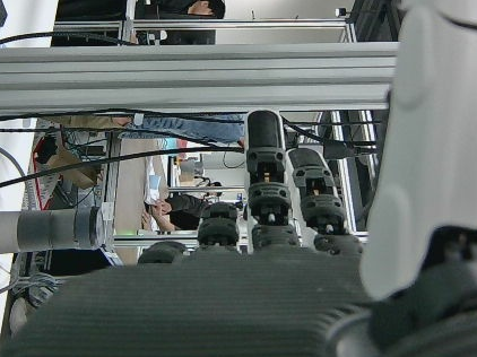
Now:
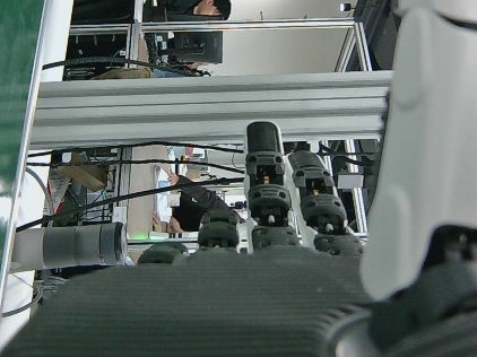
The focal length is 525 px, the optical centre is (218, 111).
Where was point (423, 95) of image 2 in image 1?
on the gripper
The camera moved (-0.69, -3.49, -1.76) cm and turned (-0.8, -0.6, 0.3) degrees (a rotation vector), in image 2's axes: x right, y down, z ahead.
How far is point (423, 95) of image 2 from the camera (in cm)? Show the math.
Same point in image 1: it moves with the camera, so can't triangulate
Estimated depth ≈ 7.2 cm
